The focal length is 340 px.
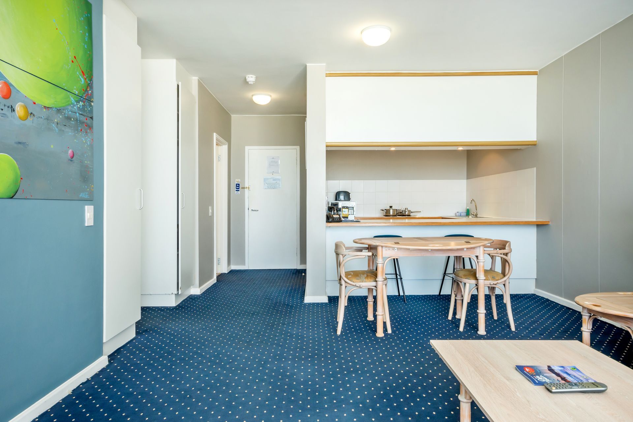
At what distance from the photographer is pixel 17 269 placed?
5.83ft

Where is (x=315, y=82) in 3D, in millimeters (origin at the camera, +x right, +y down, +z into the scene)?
(-18, -1551, 4160)

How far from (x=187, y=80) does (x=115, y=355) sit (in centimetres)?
323

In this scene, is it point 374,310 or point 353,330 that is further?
point 374,310

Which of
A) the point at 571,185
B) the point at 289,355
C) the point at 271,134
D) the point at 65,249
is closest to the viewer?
the point at 65,249

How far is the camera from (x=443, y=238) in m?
3.62

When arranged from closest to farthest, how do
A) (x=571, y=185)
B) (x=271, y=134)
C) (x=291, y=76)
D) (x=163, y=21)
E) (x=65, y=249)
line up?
(x=65, y=249) → (x=163, y=21) → (x=571, y=185) → (x=291, y=76) → (x=271, y=134)

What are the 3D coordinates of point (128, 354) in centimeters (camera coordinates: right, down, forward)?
(-147, 112, 268)

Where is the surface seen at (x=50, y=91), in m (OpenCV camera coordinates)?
(-1.52, -0.69, 1.96)

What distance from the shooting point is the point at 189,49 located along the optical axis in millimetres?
3697

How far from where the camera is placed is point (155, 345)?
2.84 meters

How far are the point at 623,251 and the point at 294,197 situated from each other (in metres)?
4.51

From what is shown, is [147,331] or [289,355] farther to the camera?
[147,331]

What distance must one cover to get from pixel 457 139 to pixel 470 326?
2337 millimetres

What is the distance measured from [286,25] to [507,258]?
117 inches

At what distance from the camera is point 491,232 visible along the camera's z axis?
4.32 metres

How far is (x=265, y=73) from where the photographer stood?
14.3ft

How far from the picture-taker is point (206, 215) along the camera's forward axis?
493 cm

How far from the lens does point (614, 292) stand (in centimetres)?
226

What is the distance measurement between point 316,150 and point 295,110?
2.15m

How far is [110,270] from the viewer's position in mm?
2551

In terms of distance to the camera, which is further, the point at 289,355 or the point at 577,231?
the point at 577,231

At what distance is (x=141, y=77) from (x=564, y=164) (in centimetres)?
463
